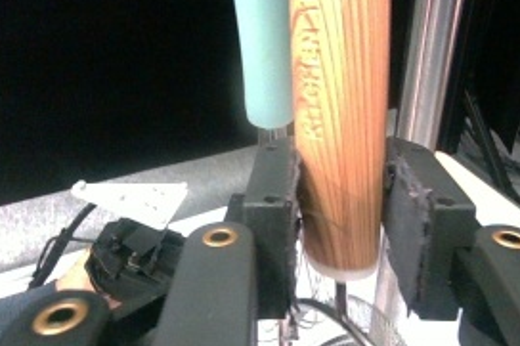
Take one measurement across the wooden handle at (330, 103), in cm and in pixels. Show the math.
Physical size ≈ 2.1 cm
Edge pixels: (293, 103), (387, 103)
Apparent size = 387 - 293 = 94 px
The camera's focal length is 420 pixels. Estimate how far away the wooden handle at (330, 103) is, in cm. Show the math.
Distance from the camera = focal length × physical size / apparent size = 420 × 2.1 / 94 = 9.4 cm
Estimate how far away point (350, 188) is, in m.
0.096
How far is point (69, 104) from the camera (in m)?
1.149
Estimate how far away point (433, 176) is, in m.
0.086
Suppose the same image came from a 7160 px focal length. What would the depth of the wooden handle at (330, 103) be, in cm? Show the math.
Distance from the camera = focal length × physical size / apparent size = 7160 × 2.1 / 94 = 160.0 cm
